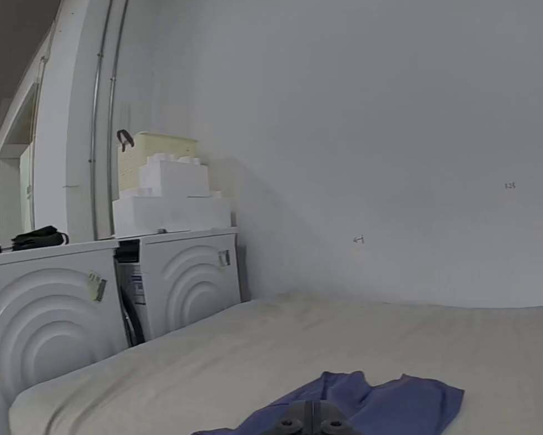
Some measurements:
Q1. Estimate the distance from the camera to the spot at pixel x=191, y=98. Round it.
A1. 2.0m

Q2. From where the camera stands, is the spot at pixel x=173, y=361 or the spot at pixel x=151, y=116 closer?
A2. the spot at pixel x=173, y=361

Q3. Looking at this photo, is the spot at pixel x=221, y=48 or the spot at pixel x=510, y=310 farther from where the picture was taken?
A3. the spot at pixel x=221, y=48

